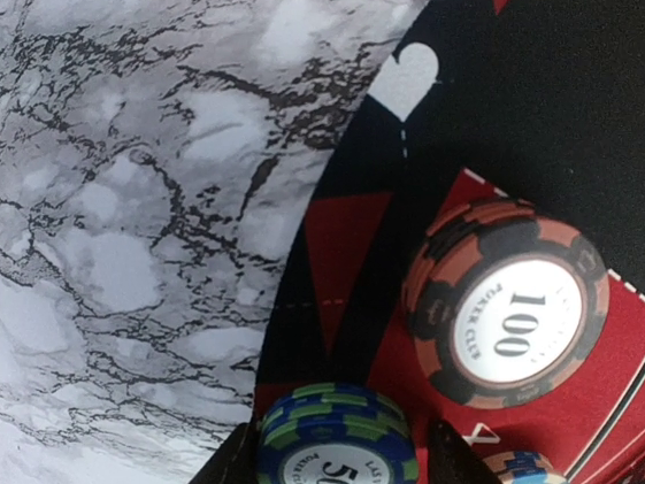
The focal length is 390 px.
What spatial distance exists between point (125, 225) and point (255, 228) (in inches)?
1.27

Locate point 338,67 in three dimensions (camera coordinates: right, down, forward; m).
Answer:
(0.003, -0.034, 0.070)

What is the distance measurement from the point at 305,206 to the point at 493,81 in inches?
1.80

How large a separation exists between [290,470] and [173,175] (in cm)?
7.2

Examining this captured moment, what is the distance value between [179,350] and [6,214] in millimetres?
64

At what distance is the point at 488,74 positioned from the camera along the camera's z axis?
0.216 feet

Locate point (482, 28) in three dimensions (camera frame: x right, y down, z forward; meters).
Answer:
(0.031, -0.042, 0.063)

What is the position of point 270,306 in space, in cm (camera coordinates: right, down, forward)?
(-1.2, 1.4, 8.7)

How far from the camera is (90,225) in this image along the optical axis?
0.276ft

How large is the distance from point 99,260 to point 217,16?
64 millimetres

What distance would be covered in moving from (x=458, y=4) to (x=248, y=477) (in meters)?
0.113

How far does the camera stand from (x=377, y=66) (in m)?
0.069

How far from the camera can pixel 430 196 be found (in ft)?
0.243

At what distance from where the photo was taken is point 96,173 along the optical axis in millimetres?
80

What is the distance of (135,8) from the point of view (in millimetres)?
68

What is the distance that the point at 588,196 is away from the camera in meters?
0.071

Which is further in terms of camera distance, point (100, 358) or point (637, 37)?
point (100, 358)

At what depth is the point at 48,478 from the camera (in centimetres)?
12.5

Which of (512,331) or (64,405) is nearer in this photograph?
(512,331)

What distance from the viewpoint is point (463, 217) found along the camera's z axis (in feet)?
0.220
